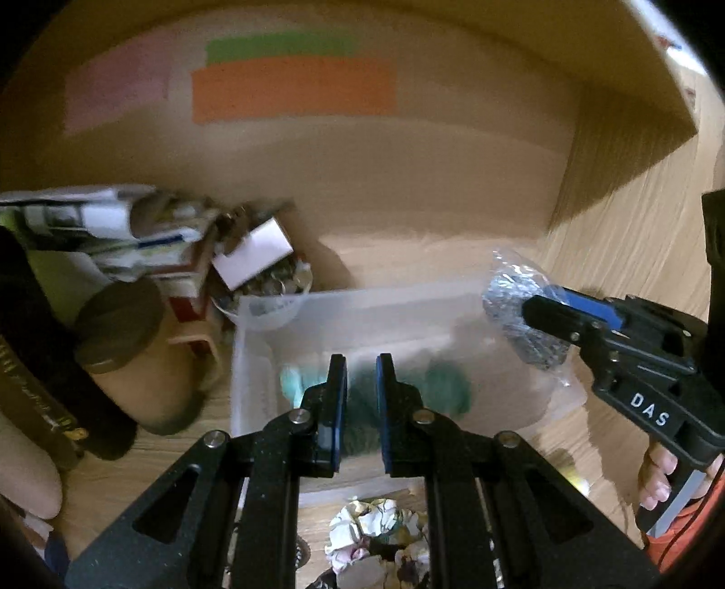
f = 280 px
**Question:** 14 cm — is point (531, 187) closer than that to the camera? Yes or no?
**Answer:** no

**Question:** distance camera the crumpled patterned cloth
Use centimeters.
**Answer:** About 13.1 cm.

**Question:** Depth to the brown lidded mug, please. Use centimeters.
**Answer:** Approximately 12.6 cm.

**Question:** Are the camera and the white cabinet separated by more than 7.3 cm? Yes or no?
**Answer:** I'd need a view that shows the white cabinet, and this one doesn't.

